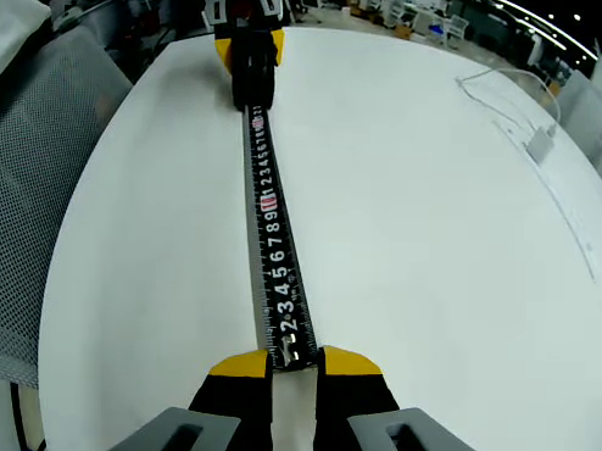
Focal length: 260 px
- Verify: width of the tape measure at <277, 282> > 6 centimetres? Yes or no?
= No.
